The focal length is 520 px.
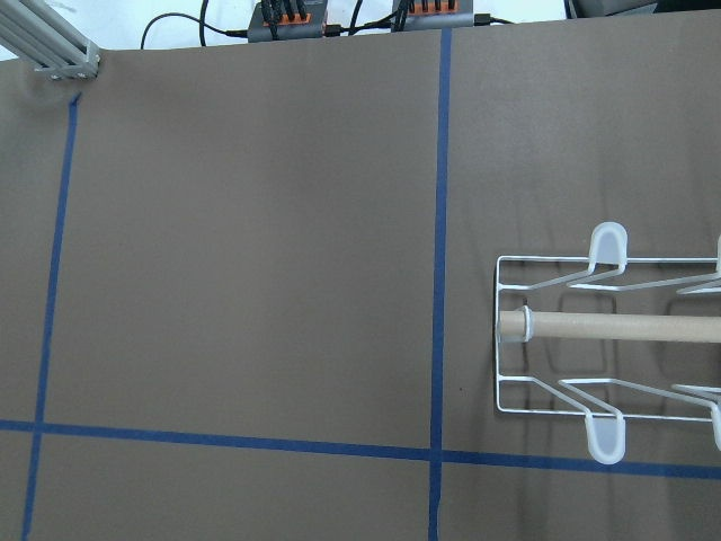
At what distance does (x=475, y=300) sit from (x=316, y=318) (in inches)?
5.79

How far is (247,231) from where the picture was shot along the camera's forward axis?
0.511 meters

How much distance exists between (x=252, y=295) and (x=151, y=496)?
0.209m

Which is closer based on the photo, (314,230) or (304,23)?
(314,230)

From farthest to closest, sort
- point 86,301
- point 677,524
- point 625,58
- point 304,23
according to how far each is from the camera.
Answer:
point 304,23
point 86,301
point 625,58
point 677,524

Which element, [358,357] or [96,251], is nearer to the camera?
[358,357]

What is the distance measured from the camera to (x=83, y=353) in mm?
522

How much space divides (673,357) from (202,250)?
43.2cm

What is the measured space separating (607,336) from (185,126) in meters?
0.448

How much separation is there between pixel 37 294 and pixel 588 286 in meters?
0.539

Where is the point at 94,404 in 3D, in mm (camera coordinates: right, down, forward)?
(-263, 133, 511)

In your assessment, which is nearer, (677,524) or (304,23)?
(677,524)

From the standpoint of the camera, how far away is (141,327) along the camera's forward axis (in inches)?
20.28

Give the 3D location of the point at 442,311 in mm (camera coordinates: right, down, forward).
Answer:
(72, 38, 466)

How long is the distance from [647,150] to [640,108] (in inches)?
1.54

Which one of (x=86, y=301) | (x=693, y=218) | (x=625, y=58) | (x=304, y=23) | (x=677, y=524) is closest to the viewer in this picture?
(x=677, y=524)

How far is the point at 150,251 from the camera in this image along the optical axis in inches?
20.71

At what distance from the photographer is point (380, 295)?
18.83 inches

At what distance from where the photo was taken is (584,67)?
47.7 cm

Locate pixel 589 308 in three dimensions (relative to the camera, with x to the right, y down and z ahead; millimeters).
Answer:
(194, 33, 443)

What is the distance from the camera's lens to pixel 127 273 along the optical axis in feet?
1.728

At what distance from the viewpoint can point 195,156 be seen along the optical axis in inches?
21.00

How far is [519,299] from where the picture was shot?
1.486ft
